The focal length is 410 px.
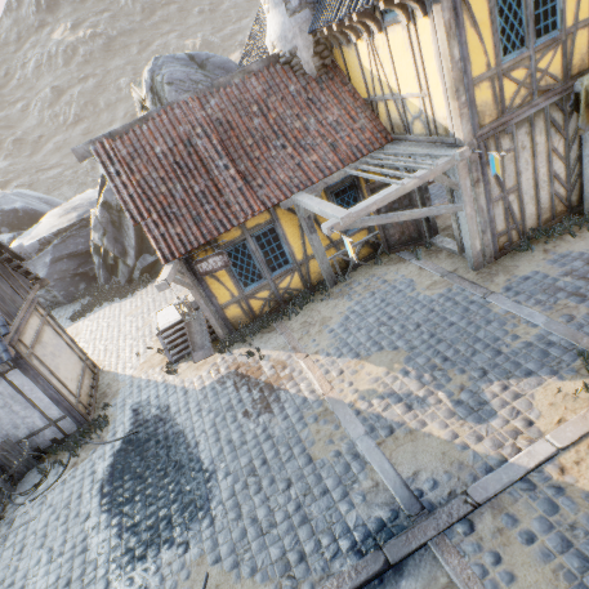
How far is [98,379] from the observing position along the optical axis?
1287 cm

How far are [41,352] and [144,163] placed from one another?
5.55 m

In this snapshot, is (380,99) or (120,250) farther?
(120,250)

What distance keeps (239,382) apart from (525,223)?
7.81 m

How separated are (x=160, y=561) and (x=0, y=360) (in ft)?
17.7

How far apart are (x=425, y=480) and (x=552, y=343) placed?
3.45m

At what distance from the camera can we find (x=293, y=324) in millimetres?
11127

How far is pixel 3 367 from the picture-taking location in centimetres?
953

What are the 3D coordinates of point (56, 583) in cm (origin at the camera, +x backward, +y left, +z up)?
(-715, 428, -521)

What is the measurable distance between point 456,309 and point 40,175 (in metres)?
54.4

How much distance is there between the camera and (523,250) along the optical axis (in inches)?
383

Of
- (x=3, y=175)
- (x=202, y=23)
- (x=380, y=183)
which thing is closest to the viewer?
(x=380, y=183)

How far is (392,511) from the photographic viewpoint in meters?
5.89

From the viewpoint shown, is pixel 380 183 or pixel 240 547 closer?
pixel 240 547

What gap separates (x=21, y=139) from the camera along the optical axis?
59271 mm

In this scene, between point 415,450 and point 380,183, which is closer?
point 415,450

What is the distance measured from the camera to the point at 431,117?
29.6ft

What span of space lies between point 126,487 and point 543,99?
1179 centimetres

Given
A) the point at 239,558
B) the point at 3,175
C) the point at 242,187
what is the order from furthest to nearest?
the point at 3,175 > the point at 242,187 > the point at 239,558

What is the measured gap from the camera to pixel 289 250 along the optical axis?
11343 mm

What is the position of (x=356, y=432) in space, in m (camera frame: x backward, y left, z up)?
(-7.32, -1.12, -2.52)

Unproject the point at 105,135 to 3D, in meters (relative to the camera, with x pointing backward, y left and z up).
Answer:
(-10.76, 4.79, 3.98)

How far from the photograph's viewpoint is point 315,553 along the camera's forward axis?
5812 millimetres
